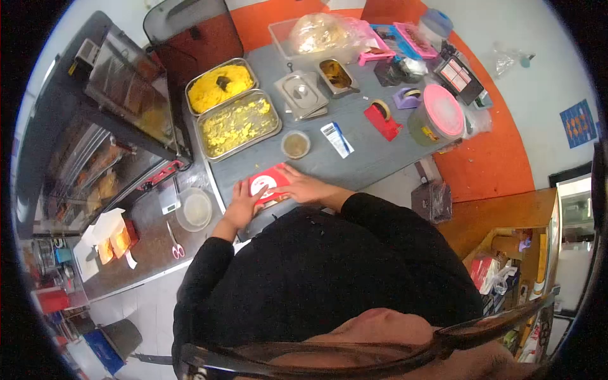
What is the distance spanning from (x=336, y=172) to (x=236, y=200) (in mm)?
361

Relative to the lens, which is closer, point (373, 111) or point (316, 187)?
point (316, 187)

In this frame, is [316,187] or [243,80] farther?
[243,80]

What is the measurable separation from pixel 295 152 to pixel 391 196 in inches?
45.66

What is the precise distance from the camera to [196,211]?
2.082 ft

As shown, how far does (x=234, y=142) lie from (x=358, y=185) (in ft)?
1.612

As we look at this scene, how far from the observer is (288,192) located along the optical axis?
1.901ft

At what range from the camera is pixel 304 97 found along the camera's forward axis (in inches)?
24.26

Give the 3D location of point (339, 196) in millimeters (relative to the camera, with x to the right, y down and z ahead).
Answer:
(91, 32, 580)

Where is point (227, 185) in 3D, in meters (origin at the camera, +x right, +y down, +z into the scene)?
(-0.304, -0.002, 0.687)

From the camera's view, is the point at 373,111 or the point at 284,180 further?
the point at 373,111

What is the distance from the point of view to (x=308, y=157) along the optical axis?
0.687 metres

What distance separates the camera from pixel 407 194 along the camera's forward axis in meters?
1.542

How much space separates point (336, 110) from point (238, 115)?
0.392 metres

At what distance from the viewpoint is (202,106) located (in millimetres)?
642

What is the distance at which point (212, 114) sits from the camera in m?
0.657

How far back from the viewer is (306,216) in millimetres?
448

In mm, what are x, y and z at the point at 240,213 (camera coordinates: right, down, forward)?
(-192, 79, 524)

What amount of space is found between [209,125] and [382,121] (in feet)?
2.240

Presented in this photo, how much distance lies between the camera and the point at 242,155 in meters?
0.688

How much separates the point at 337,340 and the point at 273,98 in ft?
2.414
